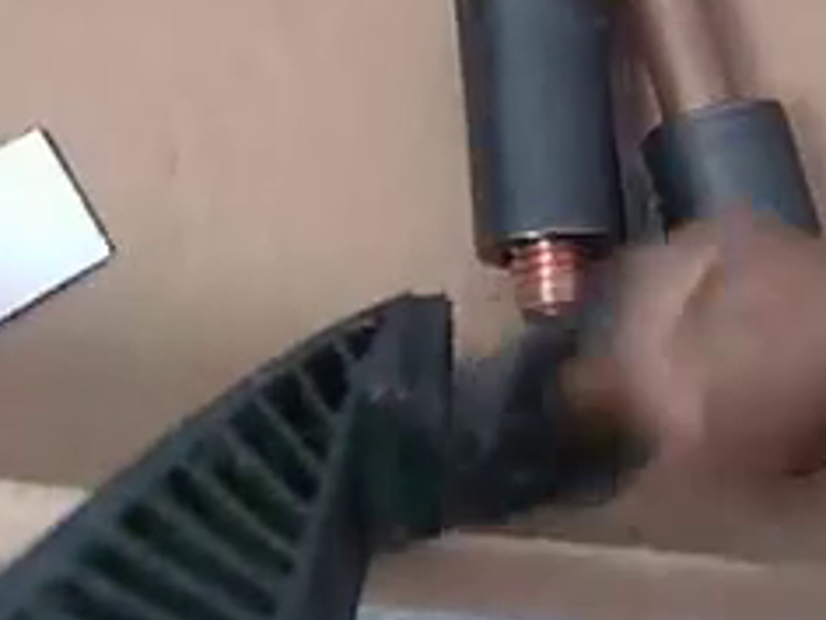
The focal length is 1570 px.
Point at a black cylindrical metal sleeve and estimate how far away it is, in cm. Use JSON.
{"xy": [530, 15], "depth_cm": 18.8}
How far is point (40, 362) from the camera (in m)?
0.181
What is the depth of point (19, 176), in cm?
18.7
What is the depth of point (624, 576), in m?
0.117
